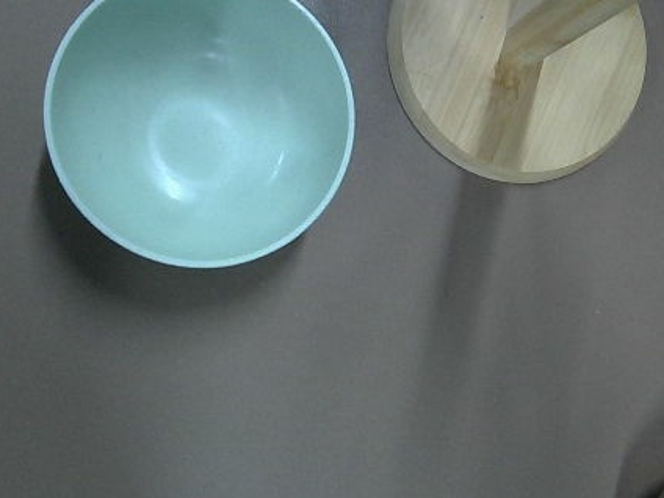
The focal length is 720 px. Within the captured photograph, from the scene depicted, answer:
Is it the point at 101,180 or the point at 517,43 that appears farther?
the point at 517,43

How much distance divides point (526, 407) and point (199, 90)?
0.791 ft

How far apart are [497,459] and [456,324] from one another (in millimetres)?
75

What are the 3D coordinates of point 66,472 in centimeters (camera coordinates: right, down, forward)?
(-12.8, 10.8, 35.1)

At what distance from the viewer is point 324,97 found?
0.34 meters

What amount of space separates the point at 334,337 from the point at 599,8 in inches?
7.84

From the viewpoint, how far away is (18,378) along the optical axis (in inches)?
13.70

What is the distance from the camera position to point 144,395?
0.36 metres

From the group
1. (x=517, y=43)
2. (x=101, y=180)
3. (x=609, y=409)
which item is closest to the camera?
(x=101, y=180)

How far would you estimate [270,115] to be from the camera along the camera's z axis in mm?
365

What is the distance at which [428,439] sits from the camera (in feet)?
1.26

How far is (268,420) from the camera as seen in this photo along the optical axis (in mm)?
370

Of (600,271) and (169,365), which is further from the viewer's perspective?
(600,271)

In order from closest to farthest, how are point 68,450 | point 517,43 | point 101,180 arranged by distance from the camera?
point 101,180
point 68,450
point 517,43

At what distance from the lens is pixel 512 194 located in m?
0.40

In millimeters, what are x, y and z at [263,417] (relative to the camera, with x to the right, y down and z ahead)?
(-35, 85, 369)

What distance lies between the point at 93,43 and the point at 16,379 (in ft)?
0.54

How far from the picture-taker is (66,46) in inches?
11.90

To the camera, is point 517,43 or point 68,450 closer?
point 68,450

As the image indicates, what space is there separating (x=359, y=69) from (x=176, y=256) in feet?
0.48

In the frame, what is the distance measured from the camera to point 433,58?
382 millimetres

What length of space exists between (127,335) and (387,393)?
0.447 feet

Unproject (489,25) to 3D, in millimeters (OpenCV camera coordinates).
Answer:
(85, -121, 389)
